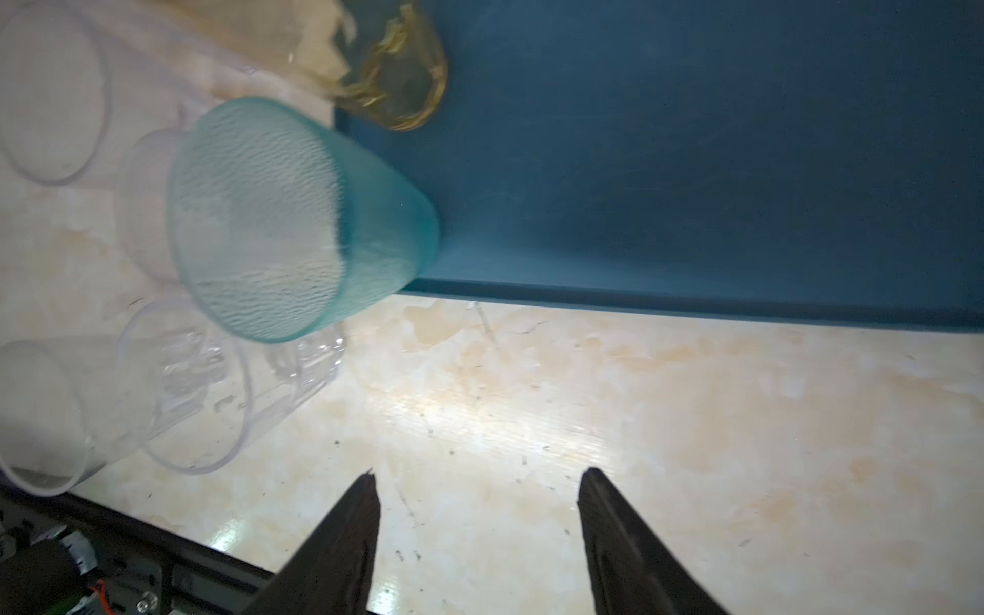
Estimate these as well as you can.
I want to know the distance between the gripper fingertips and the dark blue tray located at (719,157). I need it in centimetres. About 20.6 centimeters straight-line.
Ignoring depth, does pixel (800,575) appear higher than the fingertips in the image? No.
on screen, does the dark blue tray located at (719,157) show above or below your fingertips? In the 2D image, the dark blue tray located at (719,157) is above the fingertips.
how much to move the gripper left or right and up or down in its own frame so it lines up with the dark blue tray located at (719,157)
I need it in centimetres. Go 13.2 centimeters to the right and 6.7 centimeters up.
